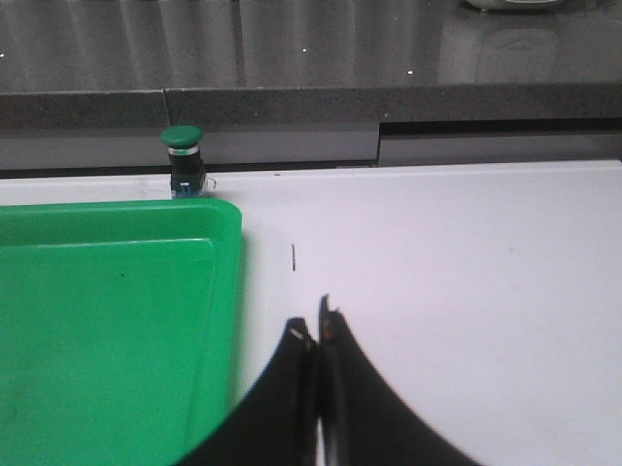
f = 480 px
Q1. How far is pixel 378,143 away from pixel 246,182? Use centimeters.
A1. Pixel 378,143 and pixel 246,182 sit about 15.7 cm from each other.

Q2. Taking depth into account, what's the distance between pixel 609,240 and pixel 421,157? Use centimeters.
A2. Straight-line distance, pixel 609,240 to pixel 421,157: 21.0 cm.

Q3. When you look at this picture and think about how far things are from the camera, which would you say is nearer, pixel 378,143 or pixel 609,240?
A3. Between pixel 378,143 and pixel 609,240, the lens is nearest to pixel 609,240.

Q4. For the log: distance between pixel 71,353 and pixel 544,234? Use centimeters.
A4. The vector from pixel 71,353 to pixel 544,234 has a length of 39.0 cm.

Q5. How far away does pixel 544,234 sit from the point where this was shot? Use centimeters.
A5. The depth at pixel 544,234 is 43.1 cm.

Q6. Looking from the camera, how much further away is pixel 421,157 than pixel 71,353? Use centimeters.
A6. In this image, pixel 421,157 is behind pixel 71,353 by roughly 25.0 cm.

